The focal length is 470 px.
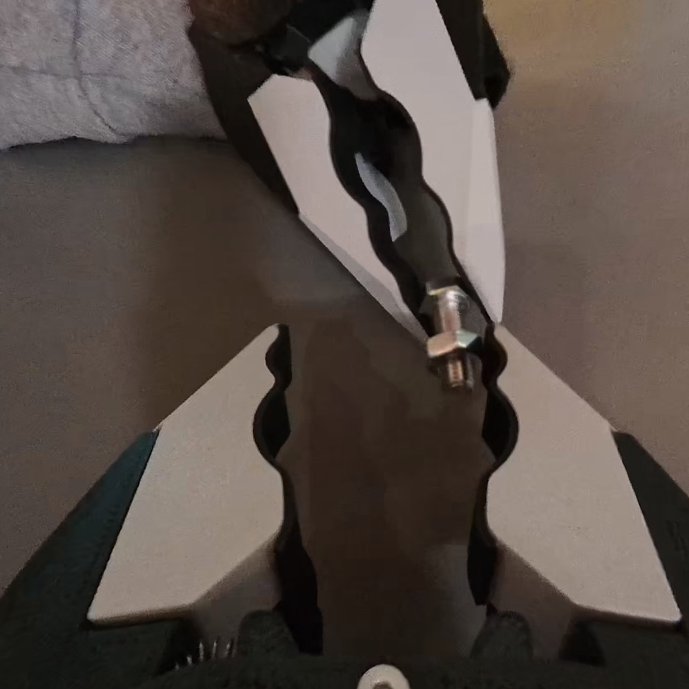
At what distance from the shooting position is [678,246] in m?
0.171

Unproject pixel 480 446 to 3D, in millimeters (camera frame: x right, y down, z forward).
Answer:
(46, 35, 152)

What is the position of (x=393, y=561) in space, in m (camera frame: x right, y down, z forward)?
(0.016, 0.068, 0.141)

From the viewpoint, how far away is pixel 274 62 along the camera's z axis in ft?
0.550

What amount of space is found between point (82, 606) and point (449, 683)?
0.161 ft

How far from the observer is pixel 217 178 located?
24.5cm

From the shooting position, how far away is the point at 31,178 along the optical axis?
0.904 ft

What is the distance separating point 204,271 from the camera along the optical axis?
21.6 centimetres

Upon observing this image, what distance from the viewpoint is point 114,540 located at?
0.241 ft

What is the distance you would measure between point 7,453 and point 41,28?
187mm

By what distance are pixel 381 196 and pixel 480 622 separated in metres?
0.156

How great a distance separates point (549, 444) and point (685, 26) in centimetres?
26.2

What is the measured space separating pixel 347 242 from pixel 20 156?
0.756ft

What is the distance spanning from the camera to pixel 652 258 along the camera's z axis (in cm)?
17.1

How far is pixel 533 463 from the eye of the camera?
80mm

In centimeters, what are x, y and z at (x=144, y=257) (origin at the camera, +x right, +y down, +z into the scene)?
(-9.0, -3.8, 22.8)

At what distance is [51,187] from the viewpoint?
0.881 feet
